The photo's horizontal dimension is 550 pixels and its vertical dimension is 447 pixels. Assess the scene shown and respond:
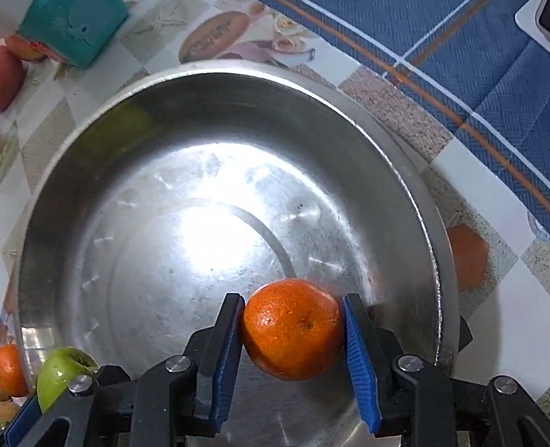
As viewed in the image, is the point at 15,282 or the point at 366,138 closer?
the point at 366,138

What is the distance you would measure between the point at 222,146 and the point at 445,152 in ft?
0.36

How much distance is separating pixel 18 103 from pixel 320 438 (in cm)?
39.7

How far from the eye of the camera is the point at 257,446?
133 millimetres

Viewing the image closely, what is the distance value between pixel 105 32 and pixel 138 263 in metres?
0.20

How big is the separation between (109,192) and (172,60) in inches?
3.82

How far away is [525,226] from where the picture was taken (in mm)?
118

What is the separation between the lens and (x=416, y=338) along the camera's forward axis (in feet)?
0.35

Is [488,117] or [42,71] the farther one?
[42,71]

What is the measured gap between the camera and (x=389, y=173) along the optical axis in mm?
111

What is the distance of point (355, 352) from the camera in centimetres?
9.0

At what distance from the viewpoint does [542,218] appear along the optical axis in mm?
117

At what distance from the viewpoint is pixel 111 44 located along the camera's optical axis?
0.727ft

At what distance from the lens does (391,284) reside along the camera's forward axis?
0.406 ft

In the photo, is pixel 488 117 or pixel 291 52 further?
pixel 291 52

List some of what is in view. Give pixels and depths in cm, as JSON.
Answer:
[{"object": "green fruit", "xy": [61, 373], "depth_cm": 10.8}, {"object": "tangerine", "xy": [291, 335], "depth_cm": 9.9}]

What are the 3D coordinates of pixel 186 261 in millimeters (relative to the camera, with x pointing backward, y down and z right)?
(-161, 19, -45)

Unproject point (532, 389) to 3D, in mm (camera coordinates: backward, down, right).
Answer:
(-102, 78, 118)
